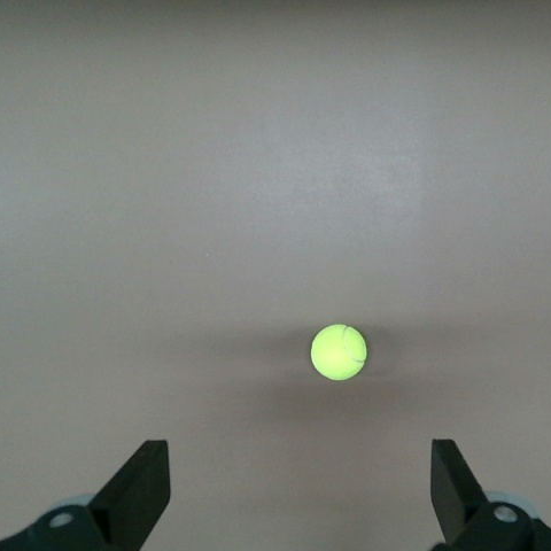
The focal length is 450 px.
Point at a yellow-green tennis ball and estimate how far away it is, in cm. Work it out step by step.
Position in the image: (340, 347)
Edges: (319, 332), (358, 371)
Span in pixels = √((358 − 319)² + (371 − 332)²) = 55 px
Real span ≈ 6.2 cm
Distance = focal length × real span / span in pixels = 450 × 6.2 / 55 = 50.7 cm
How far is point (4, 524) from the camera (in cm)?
59.2
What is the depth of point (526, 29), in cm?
51.4
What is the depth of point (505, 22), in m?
0.514
